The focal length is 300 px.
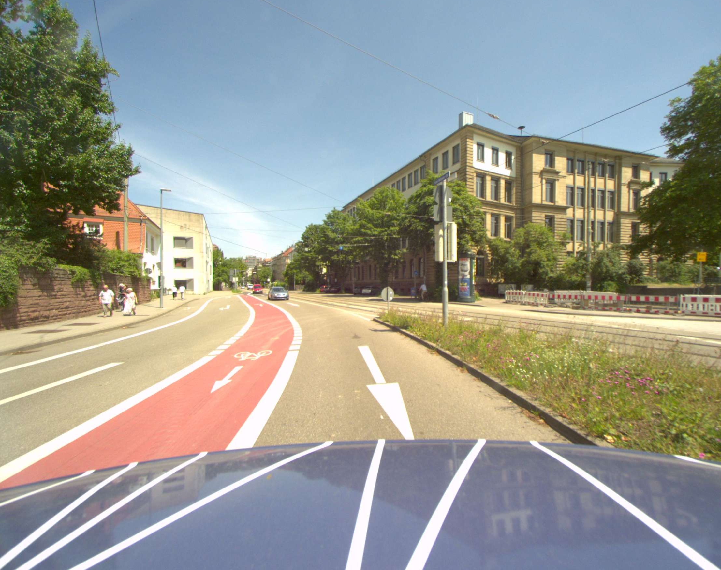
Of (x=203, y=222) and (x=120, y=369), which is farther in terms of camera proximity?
(x=203, y=222)

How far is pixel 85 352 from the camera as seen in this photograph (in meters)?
8.92

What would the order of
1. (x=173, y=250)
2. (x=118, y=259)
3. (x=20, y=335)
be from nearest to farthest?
(x=20, y=335) → (x=118, y=259) → (x=173, y=250)

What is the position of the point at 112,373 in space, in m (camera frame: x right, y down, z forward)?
(-5.14, 1.86, 6.57)

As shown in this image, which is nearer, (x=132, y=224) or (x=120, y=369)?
(x=120, y=369)

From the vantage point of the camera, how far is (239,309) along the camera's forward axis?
22.1 metres

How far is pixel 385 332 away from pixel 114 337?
32.5 ft

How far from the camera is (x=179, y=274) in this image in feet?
167

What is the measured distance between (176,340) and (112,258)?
15395 millimetres

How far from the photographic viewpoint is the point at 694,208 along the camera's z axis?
21459 mm

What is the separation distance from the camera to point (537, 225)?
92.9 ft

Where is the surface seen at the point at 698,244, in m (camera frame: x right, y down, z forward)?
(27.20, -3.25, 21.83)

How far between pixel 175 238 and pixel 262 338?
4956 centimetres

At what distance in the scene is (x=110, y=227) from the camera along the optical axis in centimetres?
2913

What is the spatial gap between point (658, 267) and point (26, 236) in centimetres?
6016

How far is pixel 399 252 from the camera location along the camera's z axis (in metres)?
38.4

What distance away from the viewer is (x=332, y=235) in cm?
5161

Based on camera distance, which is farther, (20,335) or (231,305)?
(231,305)

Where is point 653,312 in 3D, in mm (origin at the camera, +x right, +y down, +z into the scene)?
(18022, 1668, 16846)

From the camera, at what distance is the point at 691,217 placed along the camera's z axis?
21.6m

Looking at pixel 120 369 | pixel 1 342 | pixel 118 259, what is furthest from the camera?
pixel 118 259

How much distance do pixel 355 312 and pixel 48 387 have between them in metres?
13.5

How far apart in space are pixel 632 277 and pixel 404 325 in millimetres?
42513
